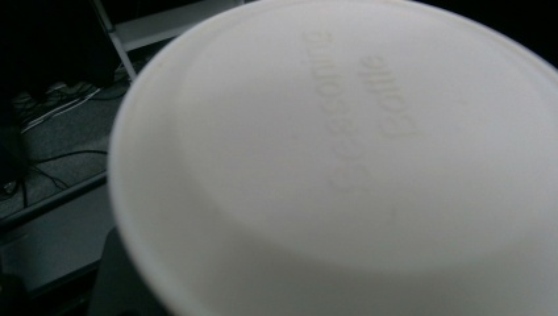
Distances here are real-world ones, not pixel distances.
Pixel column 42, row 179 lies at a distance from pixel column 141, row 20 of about 114 centimetres.
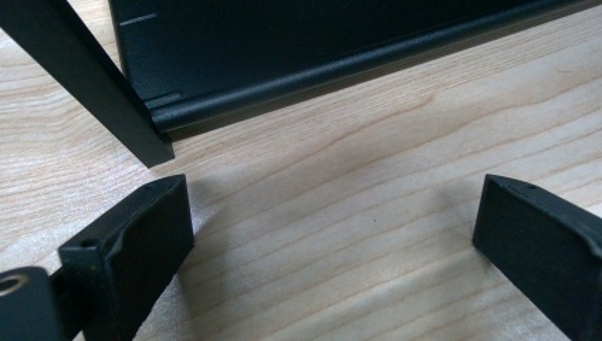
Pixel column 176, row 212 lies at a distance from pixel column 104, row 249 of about 3 centimetres.
